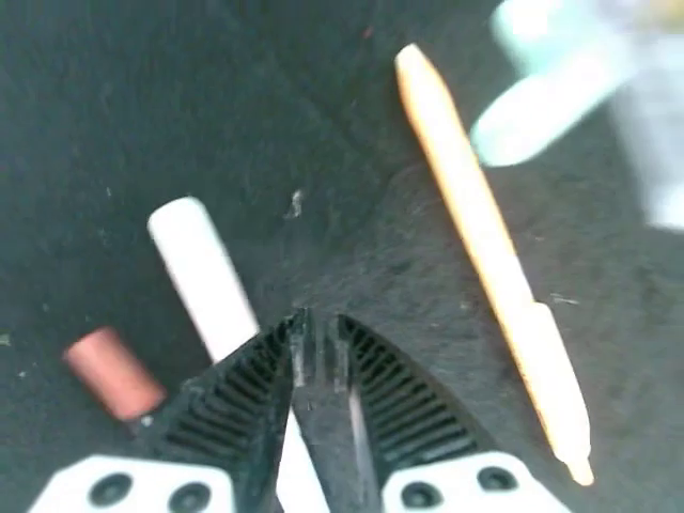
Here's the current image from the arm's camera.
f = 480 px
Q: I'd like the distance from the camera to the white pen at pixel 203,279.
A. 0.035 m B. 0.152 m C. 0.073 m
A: B
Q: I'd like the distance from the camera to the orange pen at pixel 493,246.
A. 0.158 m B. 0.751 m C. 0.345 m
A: A
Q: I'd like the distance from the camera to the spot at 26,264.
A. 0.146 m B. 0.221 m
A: A
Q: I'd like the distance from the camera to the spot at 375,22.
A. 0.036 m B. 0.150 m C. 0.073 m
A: B
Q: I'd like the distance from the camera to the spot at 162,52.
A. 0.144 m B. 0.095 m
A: A
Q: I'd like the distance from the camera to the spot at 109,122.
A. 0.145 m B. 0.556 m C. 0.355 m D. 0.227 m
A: A
